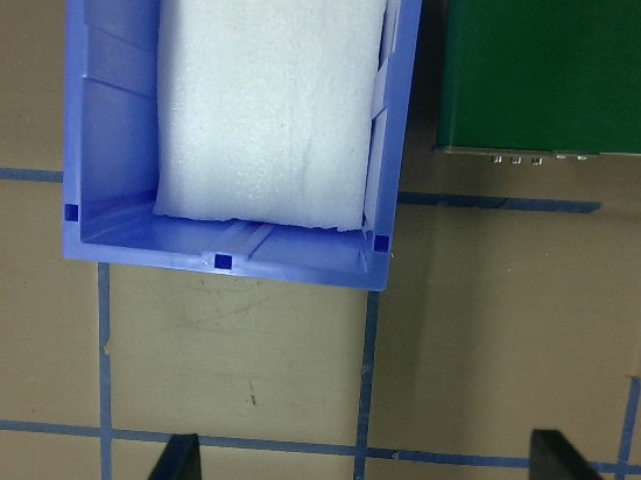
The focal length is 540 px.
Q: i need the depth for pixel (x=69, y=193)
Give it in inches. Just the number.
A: 12.8
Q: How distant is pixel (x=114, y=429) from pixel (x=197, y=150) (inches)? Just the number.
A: 10.9
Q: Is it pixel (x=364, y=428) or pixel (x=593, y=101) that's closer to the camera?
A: pixel (x=593, y=101)
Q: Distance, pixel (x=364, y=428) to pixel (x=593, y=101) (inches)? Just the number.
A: 12.9
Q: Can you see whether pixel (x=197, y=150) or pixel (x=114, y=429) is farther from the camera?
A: pixel (x=114, y=429)
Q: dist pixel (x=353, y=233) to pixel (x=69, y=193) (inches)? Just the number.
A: 8.2
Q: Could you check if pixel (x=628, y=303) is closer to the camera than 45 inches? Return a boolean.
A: True
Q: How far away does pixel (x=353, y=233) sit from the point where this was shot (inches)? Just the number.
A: 17.0
